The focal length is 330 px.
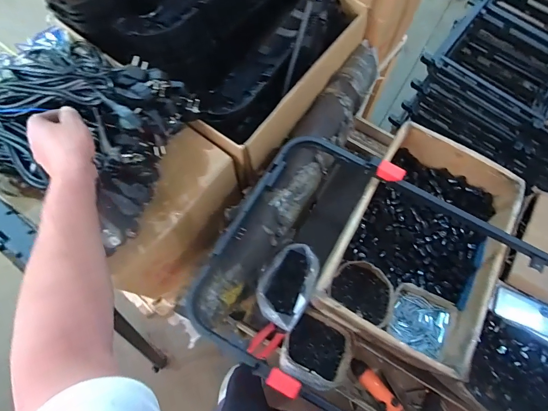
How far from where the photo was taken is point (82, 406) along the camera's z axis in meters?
0.282

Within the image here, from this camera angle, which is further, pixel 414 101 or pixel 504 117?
pixel 414 101

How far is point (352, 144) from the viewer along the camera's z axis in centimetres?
100.2

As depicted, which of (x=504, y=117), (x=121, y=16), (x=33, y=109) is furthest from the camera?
(x=504, y=117)

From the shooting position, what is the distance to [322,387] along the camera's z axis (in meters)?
0.736

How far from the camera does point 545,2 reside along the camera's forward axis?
178.0cm

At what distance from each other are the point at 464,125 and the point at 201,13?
1319 millimetres

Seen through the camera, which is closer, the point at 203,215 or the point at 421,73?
the point at 203,215

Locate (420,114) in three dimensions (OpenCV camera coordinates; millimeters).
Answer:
(742, -460, 1578)

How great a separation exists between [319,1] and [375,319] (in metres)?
0.731

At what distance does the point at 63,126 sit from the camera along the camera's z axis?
496mm

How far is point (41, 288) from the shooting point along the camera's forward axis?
39.0cm

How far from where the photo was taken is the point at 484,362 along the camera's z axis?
2.489 feet

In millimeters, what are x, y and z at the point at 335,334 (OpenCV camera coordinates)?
(157, 322, 806)

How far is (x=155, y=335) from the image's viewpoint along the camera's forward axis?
4.704 ft

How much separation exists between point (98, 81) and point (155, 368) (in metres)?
1.143

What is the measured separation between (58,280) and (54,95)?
16.43 inches

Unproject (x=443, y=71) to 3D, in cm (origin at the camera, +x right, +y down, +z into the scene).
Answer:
(74.7, -59.1, 136.7)

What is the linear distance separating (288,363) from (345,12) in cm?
88.6

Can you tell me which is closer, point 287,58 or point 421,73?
point 287,58

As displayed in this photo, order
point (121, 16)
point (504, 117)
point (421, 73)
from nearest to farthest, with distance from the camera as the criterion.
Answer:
point (121, 16) → point (504, 117) → point (421, 73)

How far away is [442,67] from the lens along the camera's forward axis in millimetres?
1359

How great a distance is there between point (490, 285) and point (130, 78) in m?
0.854
